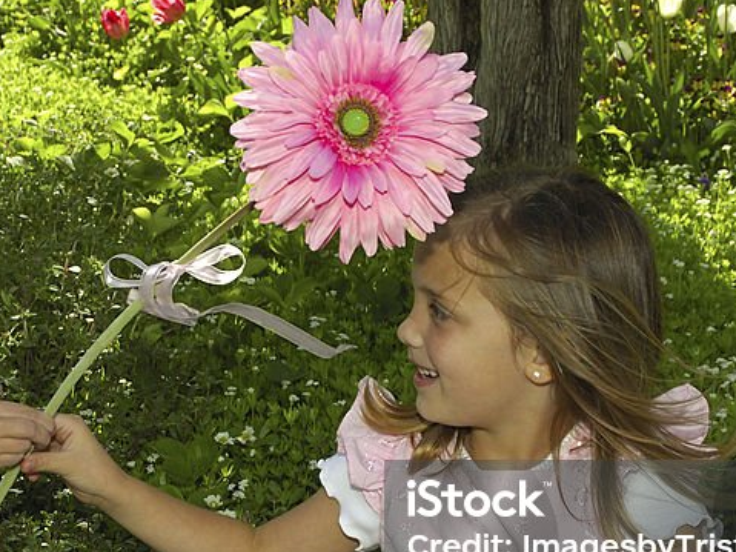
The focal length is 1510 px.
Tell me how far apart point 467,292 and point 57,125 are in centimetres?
367

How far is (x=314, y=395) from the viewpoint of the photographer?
3929mm

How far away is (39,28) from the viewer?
7.63 m

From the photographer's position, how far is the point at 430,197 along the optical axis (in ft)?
6.39

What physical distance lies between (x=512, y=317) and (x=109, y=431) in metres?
1.79

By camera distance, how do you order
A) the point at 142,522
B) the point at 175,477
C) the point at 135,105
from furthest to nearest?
the point at 135,105 > the point at 175,477 > the point at 142,522

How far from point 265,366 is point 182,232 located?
0.70m

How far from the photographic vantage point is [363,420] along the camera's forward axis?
2.42 m

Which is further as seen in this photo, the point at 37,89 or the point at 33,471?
the point at 37,89

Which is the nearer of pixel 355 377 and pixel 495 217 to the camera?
pixel 495 217

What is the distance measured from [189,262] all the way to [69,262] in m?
2.21

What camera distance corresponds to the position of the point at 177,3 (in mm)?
6149

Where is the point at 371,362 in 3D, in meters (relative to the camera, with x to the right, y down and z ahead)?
(0.01, 0.23, 4.12)

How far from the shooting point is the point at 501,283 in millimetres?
2133

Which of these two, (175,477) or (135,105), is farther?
(135,105)

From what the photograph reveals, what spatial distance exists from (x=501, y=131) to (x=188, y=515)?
2.77m

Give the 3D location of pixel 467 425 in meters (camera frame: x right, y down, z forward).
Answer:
(0.15, 0.22, 2.24)

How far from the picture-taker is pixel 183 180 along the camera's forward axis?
4997 mm

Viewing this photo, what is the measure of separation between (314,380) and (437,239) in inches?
73.2

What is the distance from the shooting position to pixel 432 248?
2191 mm

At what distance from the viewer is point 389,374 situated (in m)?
4.03

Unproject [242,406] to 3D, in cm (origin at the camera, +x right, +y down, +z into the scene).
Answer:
(-32, 33, 384)

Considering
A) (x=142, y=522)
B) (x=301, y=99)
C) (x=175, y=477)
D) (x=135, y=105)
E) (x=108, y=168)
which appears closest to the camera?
(x=301, y=99)
